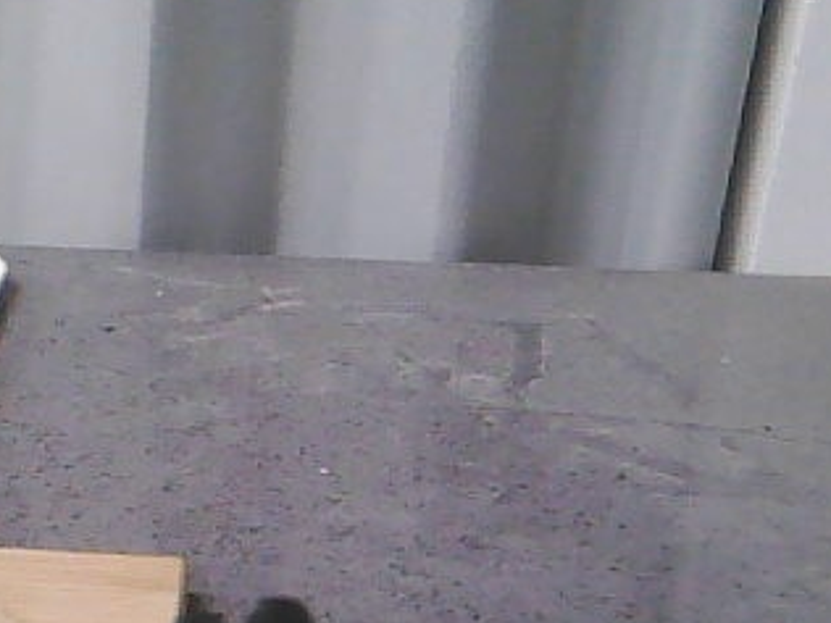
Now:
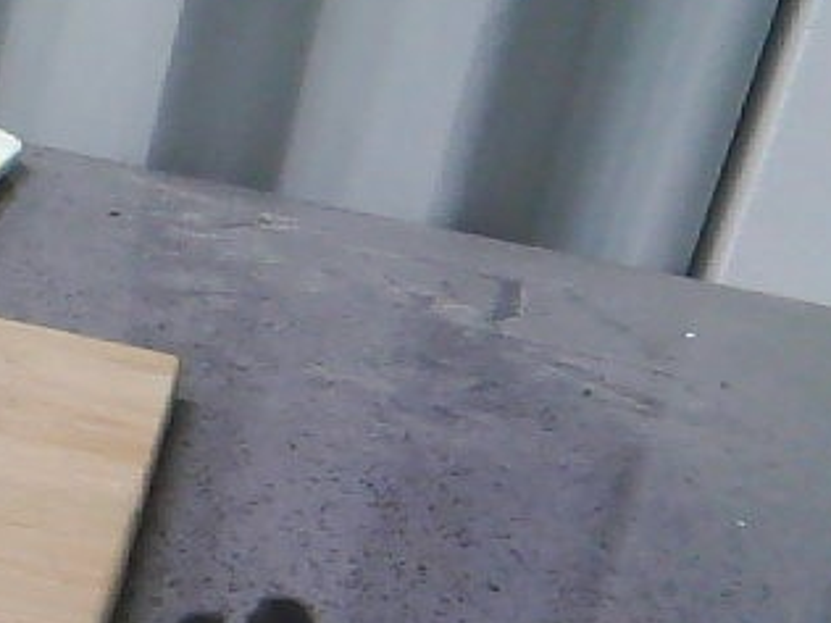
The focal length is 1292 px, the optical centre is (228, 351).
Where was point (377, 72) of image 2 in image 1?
[359, 112]
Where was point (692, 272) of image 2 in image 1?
[720, 261]
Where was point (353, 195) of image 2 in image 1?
[355, 239]
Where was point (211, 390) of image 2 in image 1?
[225, 572]
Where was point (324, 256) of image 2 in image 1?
[331, 336]
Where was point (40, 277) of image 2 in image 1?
[38, 445]
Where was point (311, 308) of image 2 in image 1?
[322, 420]
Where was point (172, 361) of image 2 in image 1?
[176, 567]
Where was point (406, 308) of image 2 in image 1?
[421, 394]
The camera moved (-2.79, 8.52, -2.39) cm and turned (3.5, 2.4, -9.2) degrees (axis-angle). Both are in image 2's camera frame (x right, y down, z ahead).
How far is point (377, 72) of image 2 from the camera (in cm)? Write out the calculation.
Match in image 1: (359, 112)
Lens distortion: small
Corrected for the turn = (359, 112) rotated by (-3.5, -2.4, 9.2) degrees = (334, 213)
Disparity in y = 213 − 72 = 141 px
Pixels from centre = 213 − 351 = -138 px
Depth = (focal length × move down − pixels from centre × move ahead) ÷ disparity = (1292 × 8.52 − (-138) × (-2.39)) ÷ 141 = (11007.84 − 329.82) ÷ 141 = 10678.02 ÷ 141 = 75.7 cm
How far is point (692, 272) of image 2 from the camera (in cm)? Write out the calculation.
Match in image 1: (720, 261)
Lens distortion: small
Corrected for the turn = (720, 261) rotated by (-3.5, -2.4, 9.2) degrees = (661, 415)
Disparity in y = 415 − 272 = 143 px
Pixels from centre = 415 − 351 = 64 px
Depth = (focal length × move down − pixels from centre × move ahead) ÷ disparity = (1292 × 8.52 − 64 × (-2.39)) ÷ 143 = (11007.84 − (-152.96)) ÷ 143 = 11160.8 ÷ 143 = 78.0 cm
